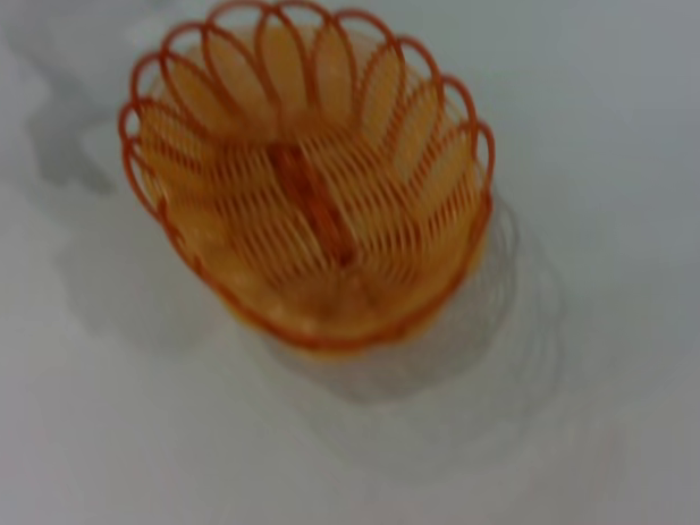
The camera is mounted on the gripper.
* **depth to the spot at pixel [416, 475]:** 0.26 m.
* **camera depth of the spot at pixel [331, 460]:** 0.26 m.
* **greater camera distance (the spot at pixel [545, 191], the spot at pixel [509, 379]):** The spot at pixel [545, 191].
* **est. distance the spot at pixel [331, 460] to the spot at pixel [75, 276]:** 0.15 m.
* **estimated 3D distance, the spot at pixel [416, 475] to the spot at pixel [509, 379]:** 0.06 m.
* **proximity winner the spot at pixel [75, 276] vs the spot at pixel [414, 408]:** The spot at pixel [414, 408].
